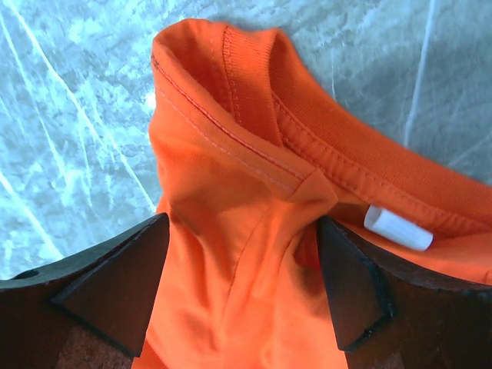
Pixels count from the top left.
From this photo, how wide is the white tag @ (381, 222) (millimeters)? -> 10 mm
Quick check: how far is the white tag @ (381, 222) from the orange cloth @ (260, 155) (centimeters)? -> 5.6 cm
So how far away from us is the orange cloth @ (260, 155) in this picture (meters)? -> 0.116 m
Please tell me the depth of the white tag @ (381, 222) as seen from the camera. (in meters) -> 0.121 m
